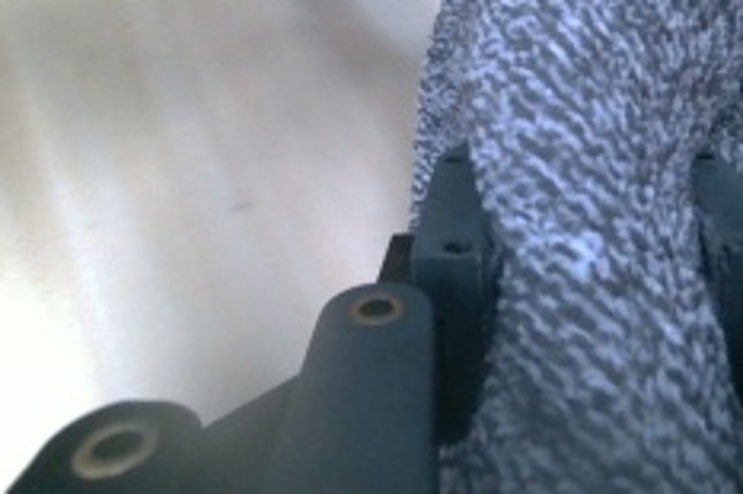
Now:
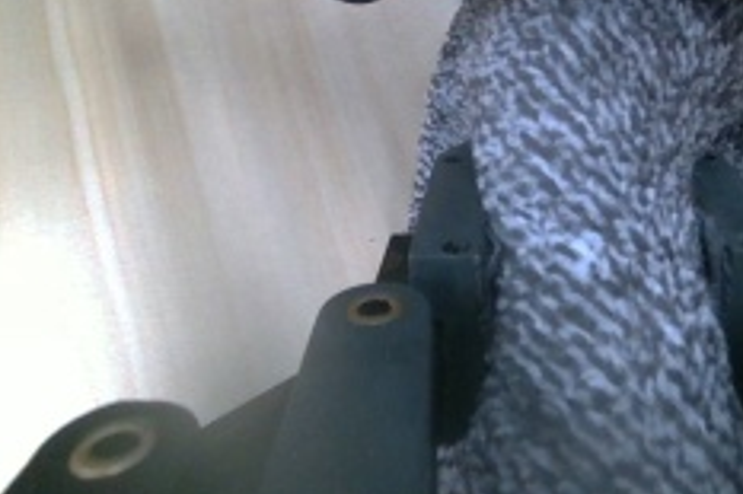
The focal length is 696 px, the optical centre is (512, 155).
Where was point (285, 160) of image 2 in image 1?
[114, 142]
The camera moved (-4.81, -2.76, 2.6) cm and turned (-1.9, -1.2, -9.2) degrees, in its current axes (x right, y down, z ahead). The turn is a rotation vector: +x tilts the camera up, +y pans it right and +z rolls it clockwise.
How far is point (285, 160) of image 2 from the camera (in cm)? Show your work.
In image 1: (114, 142)
Lens distortion: small
With the camera's turn undone = (114, 142) rotated by (1.9, 1.2, 9.2) degrees = (141, 57)
Parallax in x = 141 - 285 = -144 px
Pixels from centre = 141 - 512 = -371 px
Depth = (focal length * move right - pixels from centre * move ahead) / parallax = (696 * (-4.81) - (-371) * 2.6) / (-144) = (-3347.76 - (-964.6)) / (-144) = -2383.16 / (-144) = 16.5 cm
